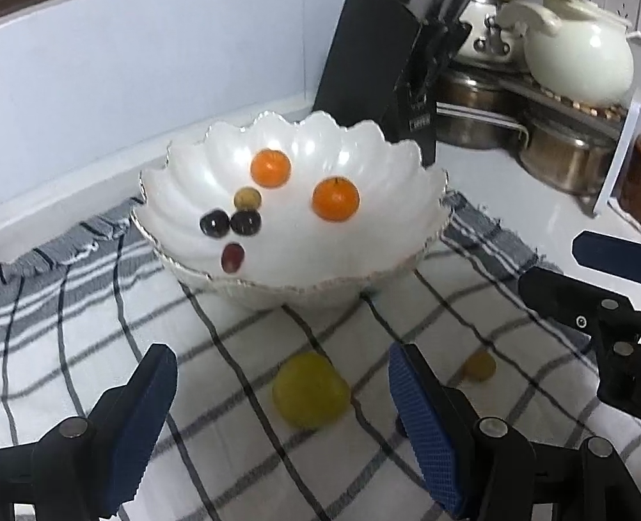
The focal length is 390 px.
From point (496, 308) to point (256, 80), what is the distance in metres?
0.397

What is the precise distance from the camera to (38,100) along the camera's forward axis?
299 millimetres

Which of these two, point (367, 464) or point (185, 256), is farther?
point (185, 256)

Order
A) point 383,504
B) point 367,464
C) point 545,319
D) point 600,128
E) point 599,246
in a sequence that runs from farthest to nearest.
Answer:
1. point 600,128
2. point 545,319
3. point 367,464
4. point 383,504
5. point 599,246

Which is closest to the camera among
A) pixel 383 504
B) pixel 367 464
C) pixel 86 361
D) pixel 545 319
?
pixel 383 504

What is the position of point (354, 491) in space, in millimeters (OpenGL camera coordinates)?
(24, -141, -212)

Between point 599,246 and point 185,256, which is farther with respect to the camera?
point 185,256

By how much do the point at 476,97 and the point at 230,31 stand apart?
1.118 feet

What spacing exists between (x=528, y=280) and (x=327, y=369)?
130 mm

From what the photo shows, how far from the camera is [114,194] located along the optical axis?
0.403m

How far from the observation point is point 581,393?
10.05 inches

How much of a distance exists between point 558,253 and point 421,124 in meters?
0.221

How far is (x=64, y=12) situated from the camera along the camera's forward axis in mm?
266

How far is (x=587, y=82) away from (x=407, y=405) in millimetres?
465

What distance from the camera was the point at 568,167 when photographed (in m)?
0.450

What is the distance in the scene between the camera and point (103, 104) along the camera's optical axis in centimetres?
35.5

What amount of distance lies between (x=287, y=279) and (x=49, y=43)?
33.2 cm

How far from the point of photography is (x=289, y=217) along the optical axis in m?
0.398

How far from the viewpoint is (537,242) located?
0.395 meters

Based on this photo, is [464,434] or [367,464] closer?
[464,434]

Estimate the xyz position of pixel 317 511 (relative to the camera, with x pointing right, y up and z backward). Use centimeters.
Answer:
(0.2, -15.0, -20.2)

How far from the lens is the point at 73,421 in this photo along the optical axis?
69 mm

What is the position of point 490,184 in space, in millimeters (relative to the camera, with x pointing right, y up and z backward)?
(225, 97, -479)
